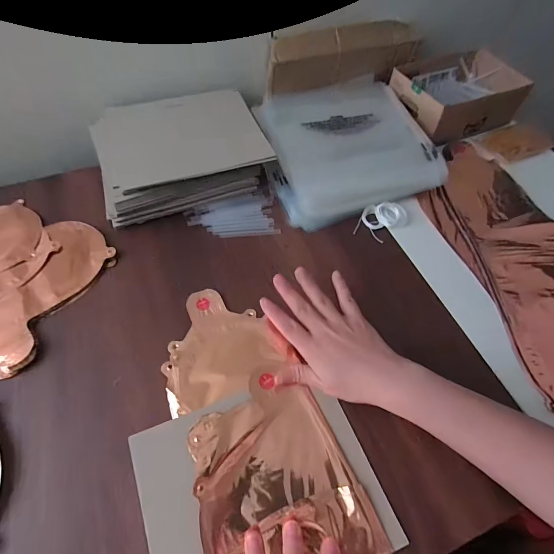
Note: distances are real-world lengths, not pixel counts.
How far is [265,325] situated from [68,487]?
22.4cm

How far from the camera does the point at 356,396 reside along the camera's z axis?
0.306 meters

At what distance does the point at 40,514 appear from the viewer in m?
0.280

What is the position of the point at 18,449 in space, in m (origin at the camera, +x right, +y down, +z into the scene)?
(-0.230, 0.153, 0.302)

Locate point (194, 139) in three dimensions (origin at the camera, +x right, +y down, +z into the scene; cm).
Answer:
(-12.5, -20.9, 51.6)

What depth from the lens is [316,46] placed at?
48.2 cm

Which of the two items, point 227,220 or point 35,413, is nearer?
point 35,413

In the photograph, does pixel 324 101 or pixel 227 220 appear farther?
pixel 324 101

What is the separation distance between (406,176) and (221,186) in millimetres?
255

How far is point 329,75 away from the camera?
0.521m

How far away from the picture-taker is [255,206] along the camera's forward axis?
0.462 metres

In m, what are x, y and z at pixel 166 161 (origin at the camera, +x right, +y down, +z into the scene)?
(-0.164, -0.171, 0.503)

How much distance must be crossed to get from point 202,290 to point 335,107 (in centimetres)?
34.6

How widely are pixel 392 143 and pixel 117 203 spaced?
0.383 metres

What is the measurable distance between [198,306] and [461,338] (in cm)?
29.5

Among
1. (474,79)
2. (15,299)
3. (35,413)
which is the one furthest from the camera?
(474,79)

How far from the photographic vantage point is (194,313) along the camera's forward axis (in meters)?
0.381

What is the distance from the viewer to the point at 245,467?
0.301 meters

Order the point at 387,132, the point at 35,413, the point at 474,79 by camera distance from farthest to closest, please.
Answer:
the point at 474,79, the point at 387,132, the point at 35,413

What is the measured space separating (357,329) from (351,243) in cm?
14.2

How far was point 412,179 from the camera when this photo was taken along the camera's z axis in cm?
46.7

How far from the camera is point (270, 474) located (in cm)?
30.1

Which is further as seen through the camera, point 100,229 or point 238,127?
point 238,127
